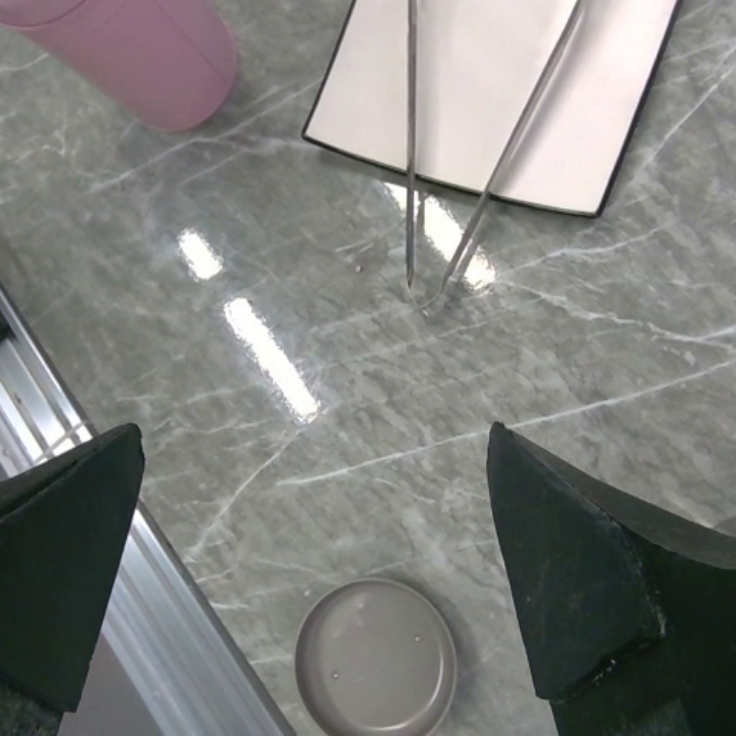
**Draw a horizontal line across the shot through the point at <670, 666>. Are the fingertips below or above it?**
The fingertips appear above the point at <670, 666> in the shot.

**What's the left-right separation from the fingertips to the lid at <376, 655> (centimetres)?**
For the lid at <376, 655>: 3.8 centimetres right.

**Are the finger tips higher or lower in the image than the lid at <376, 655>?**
In the image, the finger tips appear higher than the lid at <376, 655>.

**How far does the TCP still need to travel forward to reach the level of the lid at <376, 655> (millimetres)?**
Still 37 millimetres.

